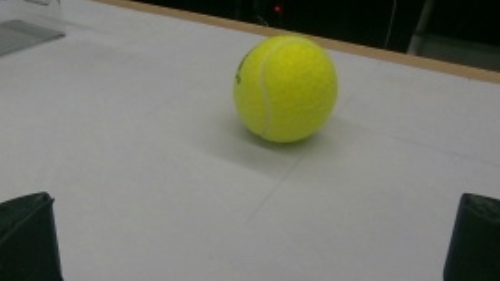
Q: the tennis ball how wide
A: Roughly 6.1 centimetres
